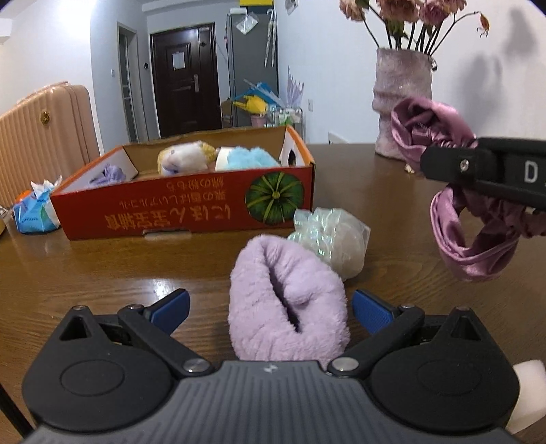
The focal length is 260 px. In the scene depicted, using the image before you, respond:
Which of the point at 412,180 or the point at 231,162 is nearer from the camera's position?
the point at 231,162

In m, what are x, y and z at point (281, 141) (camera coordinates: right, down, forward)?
(0.016, -0.155, 0.439)

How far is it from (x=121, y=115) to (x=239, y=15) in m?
1.891

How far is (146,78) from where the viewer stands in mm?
3406

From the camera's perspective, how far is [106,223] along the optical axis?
25.6 cm

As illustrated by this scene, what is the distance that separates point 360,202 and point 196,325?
0.251 meters

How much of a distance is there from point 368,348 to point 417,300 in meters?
0.147

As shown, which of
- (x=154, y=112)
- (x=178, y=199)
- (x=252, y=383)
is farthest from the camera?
(x=154, y=112)

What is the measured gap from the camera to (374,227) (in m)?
0.271

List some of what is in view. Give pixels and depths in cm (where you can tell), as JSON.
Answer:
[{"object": "white plush toy", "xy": [184, 158], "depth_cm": 32.1}, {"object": "blue tissue pack", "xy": [34, 208]}, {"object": "white block", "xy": [529, 396]}, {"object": "orange cardboard box", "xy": [191, 208], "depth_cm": 25.3}]

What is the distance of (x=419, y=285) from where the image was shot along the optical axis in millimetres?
192

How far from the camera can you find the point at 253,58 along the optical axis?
7.931 ft

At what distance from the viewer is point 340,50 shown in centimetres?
106.2

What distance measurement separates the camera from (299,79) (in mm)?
1814

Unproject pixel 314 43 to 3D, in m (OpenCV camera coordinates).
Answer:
(0.282, -1.235, 1.366)

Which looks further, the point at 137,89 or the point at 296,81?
the point at 137,89

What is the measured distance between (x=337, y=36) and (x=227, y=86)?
3528 mm

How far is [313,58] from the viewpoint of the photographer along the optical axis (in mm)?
1451
